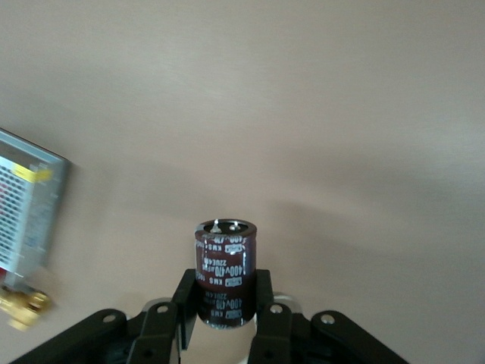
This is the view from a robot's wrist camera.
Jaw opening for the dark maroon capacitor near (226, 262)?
30 mm

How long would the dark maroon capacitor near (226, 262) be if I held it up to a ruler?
55 mm

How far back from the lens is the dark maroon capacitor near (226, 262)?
140 mm

